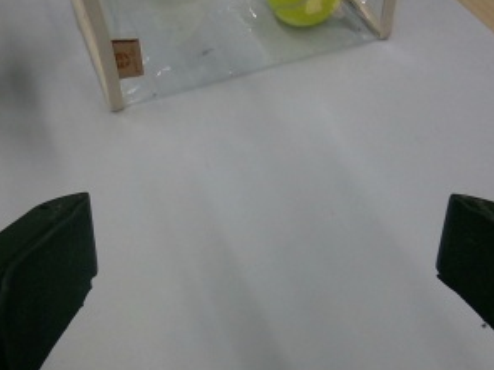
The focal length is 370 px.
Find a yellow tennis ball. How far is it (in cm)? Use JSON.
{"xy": [303, 4], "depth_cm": 30.2}
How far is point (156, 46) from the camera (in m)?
0.312
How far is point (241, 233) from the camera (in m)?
0.233
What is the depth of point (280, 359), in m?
0.199
